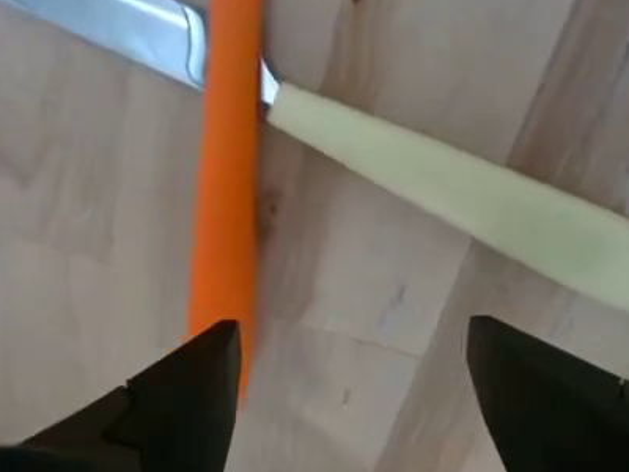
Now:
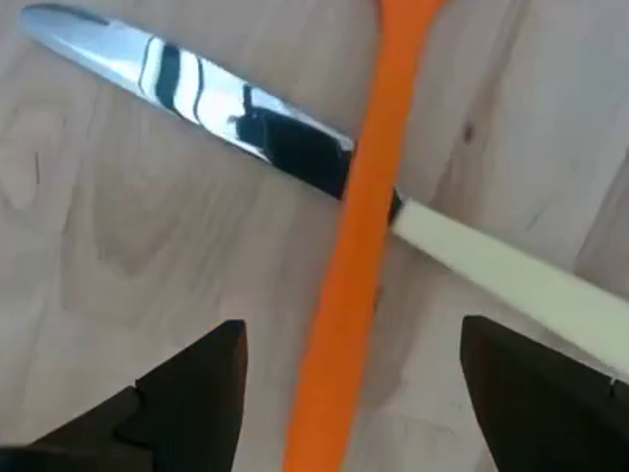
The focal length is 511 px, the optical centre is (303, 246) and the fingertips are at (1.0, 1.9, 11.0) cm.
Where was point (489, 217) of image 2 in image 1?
[394, 98]
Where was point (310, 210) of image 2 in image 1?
[184, 106]
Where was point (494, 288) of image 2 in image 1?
[406, 192]
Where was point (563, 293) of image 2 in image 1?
[499, 197]
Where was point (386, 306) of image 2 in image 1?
[285, 208]
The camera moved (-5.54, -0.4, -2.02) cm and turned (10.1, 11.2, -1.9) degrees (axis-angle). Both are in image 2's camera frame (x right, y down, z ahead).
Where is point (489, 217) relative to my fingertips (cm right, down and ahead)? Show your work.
Same point in image 1: (394, 98)
Lens distortion: small
With the camera's turn undone = (394, 98) rotated by (-10.1, -11.2, 1.9) degrees = (295, 195)
Parallax in x = 295 − 489 = -194 px
Pixels from centre = 295 − 303 = -8 px
Depth = (focal length × move right − pixels from centre × move ahead) / parallax = (511 × (-5.54) − (-8) × (-2.02)) / (-194) = (-2830.94 − 16.16) / (-194) = -2847.1 / (-194) = 14.7 cm
Right of the camera = (x − centre x) × depth / focal length = (489 − 303) × 14.7 / 511 = 5.4 cm
Down from the camera = (y − centre y) × depth / focal length = (217 − 246) × 14.7 / 511 = -0.8 cm
Offset = (right, down, depth) − fingertips = (5.4, -0.8, 14.7) − (1.0, 1.9, 11.0) = (4.4, -2.7, 3.7) cm
Between the fingers? no
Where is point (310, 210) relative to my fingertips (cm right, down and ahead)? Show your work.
Same point in image 1: (184, 106)
Lens distortion: small
With the camera's turn undone = (184, 106) rotated by (-10.1, -11.2, 1.9) degrees = (82, 188)
Parallax in x = 82 − 310 = -228 px
Pixels from centre = 82 − 303 = -221 px
Depth = (focal length × move right − pixels from centre × move ahead) / parallax = (511 × (-5.54) − (-221) × (-2.02)) / (-228) = (-2830.94 − 446.42) / (-228) = -3277.36 / (-228) = 14.4 cm
Right of the camera = (x − centre x) × depth / focal length = (310 − 303) × 14.4 / 511 = 0.2 cm
Down from the camera = (y − centre y) × depth / focal length = (210 − 246) × 14.4 / 511 = -1.0 cm
Offset = (right, down, depth) − fingertips = (0.2, -1.0, 14.4) − (1.0, 1.9, 11.0) = (-0.8, -2.9, 3.4) cm
Between the fingers? no
